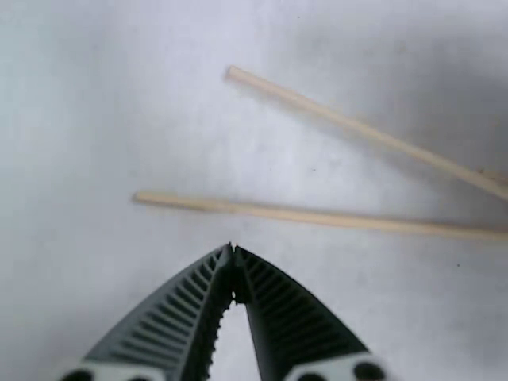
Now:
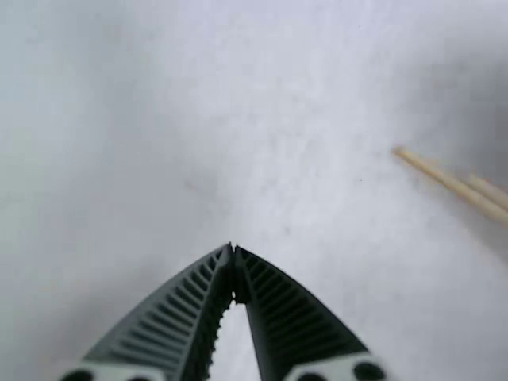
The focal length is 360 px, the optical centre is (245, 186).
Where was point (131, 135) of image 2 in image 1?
[90, 144]
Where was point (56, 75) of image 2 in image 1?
[12, 93]
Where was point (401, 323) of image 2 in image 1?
[369, 301]
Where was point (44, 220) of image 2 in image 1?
[15, 236]
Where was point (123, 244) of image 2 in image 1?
[94, 251]
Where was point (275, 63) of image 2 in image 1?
[224, 58]
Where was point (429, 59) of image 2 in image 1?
[374, 39]
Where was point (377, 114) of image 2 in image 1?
[328, 99]
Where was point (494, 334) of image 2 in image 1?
[463, 303]
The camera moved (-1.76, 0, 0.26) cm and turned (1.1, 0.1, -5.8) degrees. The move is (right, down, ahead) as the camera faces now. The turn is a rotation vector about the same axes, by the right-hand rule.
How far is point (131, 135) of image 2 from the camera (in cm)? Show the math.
Match in image 1: (90, 144)
Lens distortion: small
Without the rotation = (90, 144) rotated by (-1.1, -0.1, 5.8) degrees = (94, 136)
Disparity in x = 94 − 131 = -37 px
Pixels from centre = 94 − 245 = -151 px
Depth = (focal length × move right − pixels from centre × move ahead) ÷ disparity = (360 × (-1.76) − (-151) × 0.26) ÷ (-37) = (-633.6 − (-39.26)) ÷ (-37) = -594.34 ÷ (-37) = 16.1 cm
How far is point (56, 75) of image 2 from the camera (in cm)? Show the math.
Match in image 1: (12, 93)
Lens distortion: small
Without the rotation = (12, 93) rotated by (-1.1, -0.1, 5.8) degrees = (23, 77)
Disparity in x = 23 − 56 = -33 px
Pixels from centre = 23 − 245 = -222 px
Depth = (focal length × move right − pixels from centre × move ahead) ÷ disparity = (360 × (-1.76) − (-222) × 0.26) ÷ (-33) = (-633.6 − (-57.72)) ÷ (-33) = -575.88 ÷ (-33) = 17.5 cm
